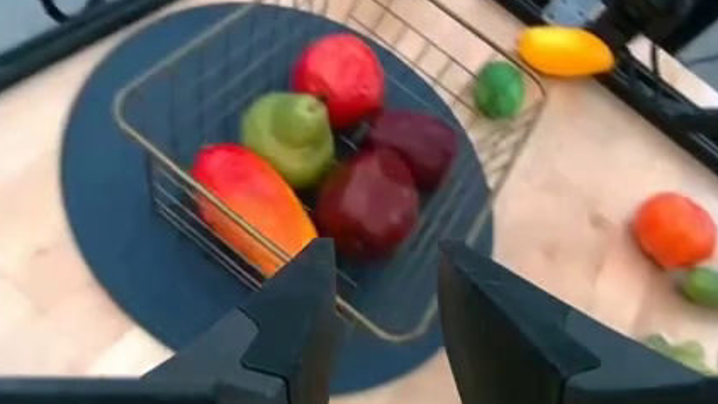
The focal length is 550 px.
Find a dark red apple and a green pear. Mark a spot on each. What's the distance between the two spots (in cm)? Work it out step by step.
Dark red apple: pixel (369, 197), depth ≈ 40.4 cm
Green pear: pixel (286, 117), depth ≈ 40.4 cm
Gap across the image ≈ 8.4 cm
Depth gap = 40.4 - 40.4 = 0.0 cm
Total distance = √(gap across the image² + depth gap²) = √(8.4² + 0.0²) = 8.4 cm
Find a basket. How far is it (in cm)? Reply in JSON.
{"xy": [180, 104], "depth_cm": 47.1}
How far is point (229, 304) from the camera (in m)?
0.397
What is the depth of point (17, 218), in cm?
38.0
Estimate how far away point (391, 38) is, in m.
0.618
